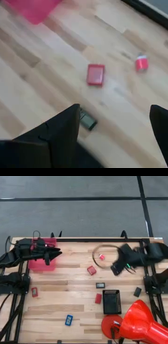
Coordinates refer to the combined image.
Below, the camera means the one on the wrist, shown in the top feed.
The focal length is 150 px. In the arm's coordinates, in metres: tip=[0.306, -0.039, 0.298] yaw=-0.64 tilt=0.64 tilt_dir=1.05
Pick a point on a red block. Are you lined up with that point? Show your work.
Red block: at (95, 74)
Where the gripper would land if it went straight down: (114, 122)
Offset right in the image ~ -0.051 m
Offset up in the image ~ 0.125 m
Image right, in the arm's axes = (cos(yaw), sin(yaw)) = (cos(-0.64), sin(-0.64)) = (0.802, -0.597)
Image up, in the arm's axes = (-sin(yaw), cos(yaw)) = (0.597, 0.802)
Move = offset right * image right + offset up * image up = -0.051 * (0.802, -0.597) + 0.125 * (0.597, 0.802) = (0.034, 0.131) m
New position = tip + move = (0.306, -0.039) + (0.034, 0.131) = (0.340, 0.092) m
Distance to move = sqrt(0.034**2 + 0.131**2) = 0.135 m
Lined up (within 0.02 m)? 0.135 >= 0.02, so no
